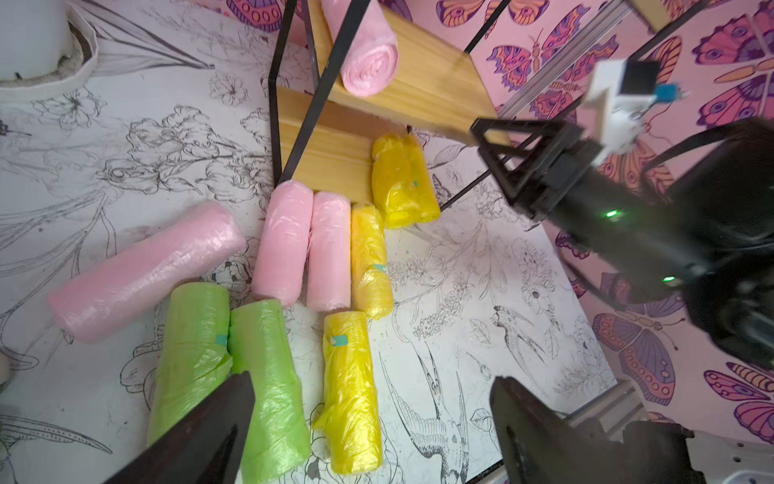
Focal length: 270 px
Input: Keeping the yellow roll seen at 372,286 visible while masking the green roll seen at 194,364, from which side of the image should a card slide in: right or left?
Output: left
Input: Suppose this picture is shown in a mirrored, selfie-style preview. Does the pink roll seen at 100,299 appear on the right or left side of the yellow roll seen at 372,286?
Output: right
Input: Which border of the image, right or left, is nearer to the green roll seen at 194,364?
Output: left
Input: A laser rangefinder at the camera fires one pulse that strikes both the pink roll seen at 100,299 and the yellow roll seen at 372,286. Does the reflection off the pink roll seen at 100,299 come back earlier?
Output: yes
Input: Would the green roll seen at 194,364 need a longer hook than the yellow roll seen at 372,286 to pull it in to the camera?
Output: no
